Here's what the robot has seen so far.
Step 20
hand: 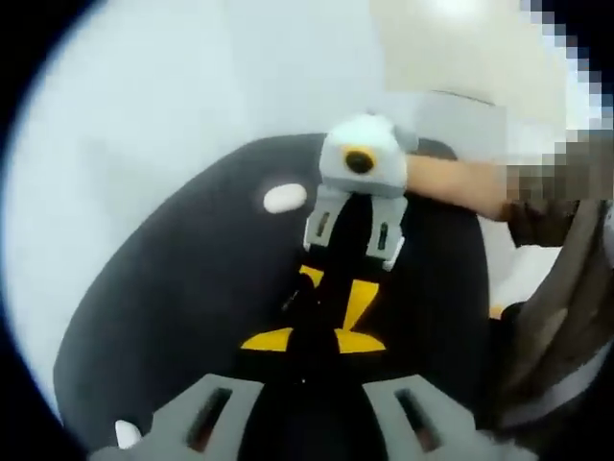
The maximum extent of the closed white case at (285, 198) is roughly 64 millimeters.
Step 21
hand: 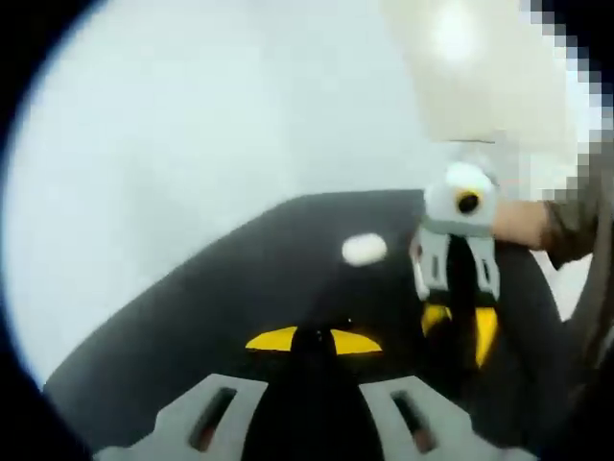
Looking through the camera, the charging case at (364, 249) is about 270 millimeters away.
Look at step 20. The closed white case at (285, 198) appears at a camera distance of 281 millimeters.
